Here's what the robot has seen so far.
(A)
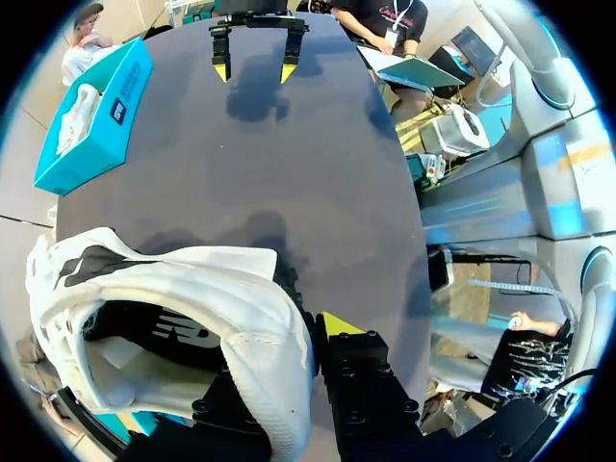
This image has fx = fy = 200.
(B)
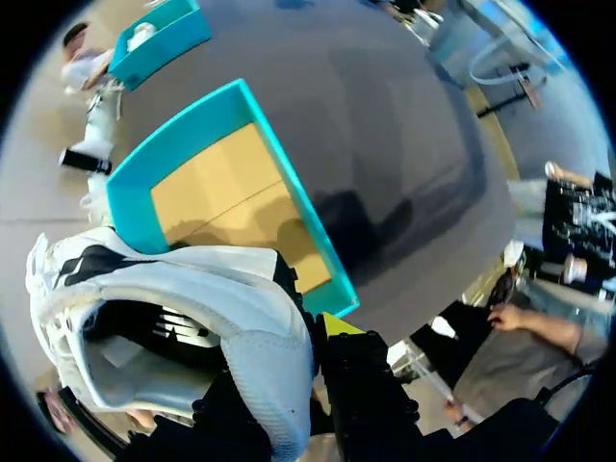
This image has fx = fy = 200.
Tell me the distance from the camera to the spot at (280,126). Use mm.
approx. 370 millimetres
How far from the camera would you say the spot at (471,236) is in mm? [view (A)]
approx. 544 millimetres
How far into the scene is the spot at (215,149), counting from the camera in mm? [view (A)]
approx. 339 millimetres
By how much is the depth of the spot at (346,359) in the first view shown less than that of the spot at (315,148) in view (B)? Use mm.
306 millimetres
